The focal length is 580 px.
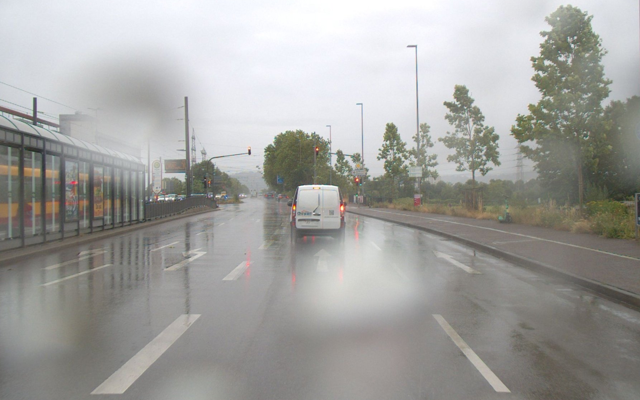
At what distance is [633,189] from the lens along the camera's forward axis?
2404 inches

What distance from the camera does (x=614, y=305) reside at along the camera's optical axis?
8122mm

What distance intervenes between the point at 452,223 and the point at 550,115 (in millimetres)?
6971

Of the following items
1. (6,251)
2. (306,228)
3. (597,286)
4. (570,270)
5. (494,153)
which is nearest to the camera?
(597,286)

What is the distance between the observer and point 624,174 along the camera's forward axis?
63.4 meters

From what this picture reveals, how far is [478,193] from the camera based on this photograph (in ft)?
116

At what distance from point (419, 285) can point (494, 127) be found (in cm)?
2795

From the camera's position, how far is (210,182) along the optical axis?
65.1m

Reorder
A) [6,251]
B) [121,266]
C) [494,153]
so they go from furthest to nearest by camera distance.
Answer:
1. [494,153]
2. [6,251]
3. [121,266]

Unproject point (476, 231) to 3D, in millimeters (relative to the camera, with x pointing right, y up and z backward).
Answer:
(5862, -1106, -21596)

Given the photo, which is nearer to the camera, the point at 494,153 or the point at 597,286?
the point at 597,286

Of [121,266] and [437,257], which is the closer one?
[121,266]

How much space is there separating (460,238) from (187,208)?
26196mm

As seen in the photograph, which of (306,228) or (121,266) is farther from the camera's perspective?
(306,228)

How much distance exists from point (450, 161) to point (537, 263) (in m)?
23.6

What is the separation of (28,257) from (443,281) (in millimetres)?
9382

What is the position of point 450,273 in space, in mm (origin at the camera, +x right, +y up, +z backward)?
(2582, -1379, -11467)

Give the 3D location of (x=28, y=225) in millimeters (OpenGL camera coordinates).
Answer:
(-7547, -631, -15102)

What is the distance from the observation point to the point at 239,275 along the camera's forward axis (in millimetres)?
10796

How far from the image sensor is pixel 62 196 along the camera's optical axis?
17.4 m

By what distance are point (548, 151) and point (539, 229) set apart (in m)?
4.16

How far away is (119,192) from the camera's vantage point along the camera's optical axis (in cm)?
2355

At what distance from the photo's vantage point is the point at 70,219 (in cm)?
1794
